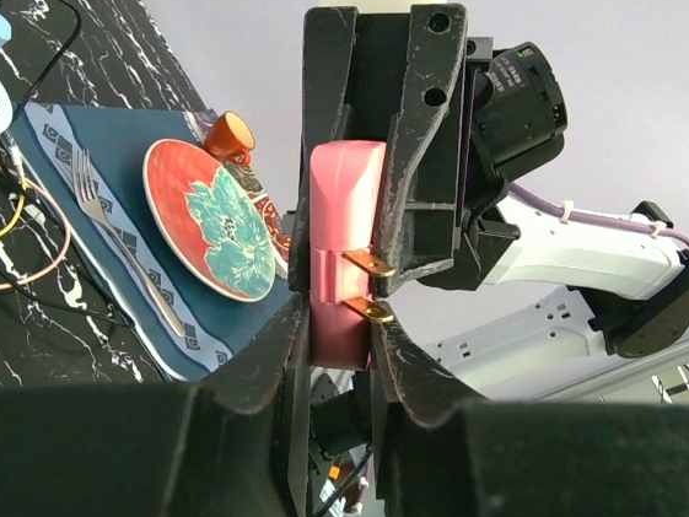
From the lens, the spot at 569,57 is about 0.702 m away.
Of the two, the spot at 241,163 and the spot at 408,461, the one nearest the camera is the spot at 408,461.
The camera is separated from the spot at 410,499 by 0.066 m.
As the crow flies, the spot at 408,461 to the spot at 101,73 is 0.628 m.
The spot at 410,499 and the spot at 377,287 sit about 0.066 m from each other.
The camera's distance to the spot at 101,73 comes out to 0.562 m.
